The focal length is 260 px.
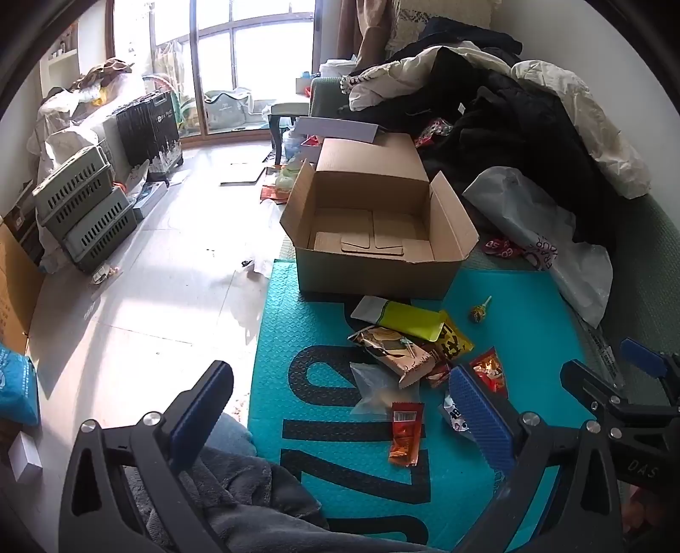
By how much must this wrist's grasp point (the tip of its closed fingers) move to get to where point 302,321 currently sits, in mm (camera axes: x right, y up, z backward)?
(-51, -13, -233)

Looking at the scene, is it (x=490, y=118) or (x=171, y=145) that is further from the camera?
(x=171, y=145)

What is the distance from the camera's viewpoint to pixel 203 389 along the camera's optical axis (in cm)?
7.9

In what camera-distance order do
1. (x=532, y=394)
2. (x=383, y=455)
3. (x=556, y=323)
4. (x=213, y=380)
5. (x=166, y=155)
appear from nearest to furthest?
(x=213, y=380) < (x=383, y=455) < (x=532, y=394) < (x=556, y=323) < (x=166, y=155)

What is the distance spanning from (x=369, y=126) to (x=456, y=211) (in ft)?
1.120

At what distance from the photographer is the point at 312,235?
1.560 feet

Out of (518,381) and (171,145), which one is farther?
(171,145)

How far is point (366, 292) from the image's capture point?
390 mm

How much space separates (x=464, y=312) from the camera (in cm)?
38.5

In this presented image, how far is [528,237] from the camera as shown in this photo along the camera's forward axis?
1.427ft

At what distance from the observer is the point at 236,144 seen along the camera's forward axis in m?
1.754

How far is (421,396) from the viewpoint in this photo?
299 millimetres

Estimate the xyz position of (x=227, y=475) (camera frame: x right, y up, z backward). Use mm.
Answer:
(-98, -164, -170)

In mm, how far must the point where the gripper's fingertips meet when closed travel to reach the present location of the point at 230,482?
169

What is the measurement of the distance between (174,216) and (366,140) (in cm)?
113.4

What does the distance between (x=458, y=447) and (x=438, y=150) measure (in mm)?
577

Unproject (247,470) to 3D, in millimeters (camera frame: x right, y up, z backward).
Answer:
(-84, -167, -185)

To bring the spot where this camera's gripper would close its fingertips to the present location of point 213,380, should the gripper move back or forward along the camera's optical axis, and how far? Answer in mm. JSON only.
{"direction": "back", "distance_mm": 45}

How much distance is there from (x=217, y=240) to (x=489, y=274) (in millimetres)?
1048

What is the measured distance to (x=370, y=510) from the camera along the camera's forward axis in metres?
0.210

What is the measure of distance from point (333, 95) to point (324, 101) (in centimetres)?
4.7

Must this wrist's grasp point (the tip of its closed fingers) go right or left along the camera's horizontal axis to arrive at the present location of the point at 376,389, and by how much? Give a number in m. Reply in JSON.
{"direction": "right", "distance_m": 0.041}

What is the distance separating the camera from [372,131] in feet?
1.793

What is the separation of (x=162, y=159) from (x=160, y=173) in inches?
3.69

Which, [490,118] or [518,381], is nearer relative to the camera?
[518,381]

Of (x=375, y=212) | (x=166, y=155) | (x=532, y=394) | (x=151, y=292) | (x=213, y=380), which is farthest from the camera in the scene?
(x=166, y=155)

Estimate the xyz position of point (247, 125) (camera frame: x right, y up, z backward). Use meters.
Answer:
(-0.855, 1.507, -1.971)
